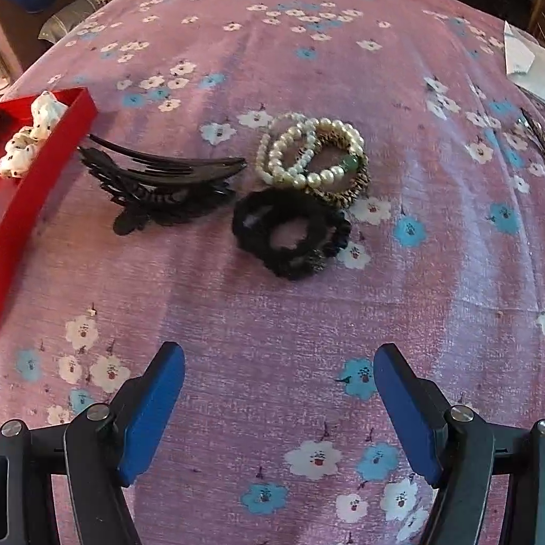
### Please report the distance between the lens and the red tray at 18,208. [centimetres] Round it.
19 cm.

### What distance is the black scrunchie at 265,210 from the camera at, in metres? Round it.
0.20 m.

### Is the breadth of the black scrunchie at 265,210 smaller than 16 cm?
Yep.

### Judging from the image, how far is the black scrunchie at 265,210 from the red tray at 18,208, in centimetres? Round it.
19 cm.

